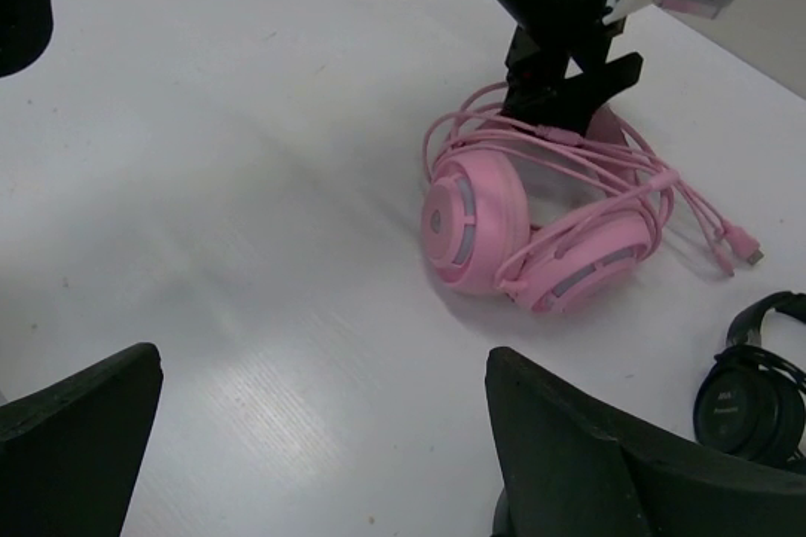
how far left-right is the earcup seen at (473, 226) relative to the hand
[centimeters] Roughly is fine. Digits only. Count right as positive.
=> 9
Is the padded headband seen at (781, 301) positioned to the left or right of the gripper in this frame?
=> right
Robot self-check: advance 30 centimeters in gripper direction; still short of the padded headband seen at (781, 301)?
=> no
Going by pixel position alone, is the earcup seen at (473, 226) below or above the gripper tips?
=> above
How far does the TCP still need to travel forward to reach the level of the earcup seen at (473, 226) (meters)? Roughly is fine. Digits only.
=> 0.20
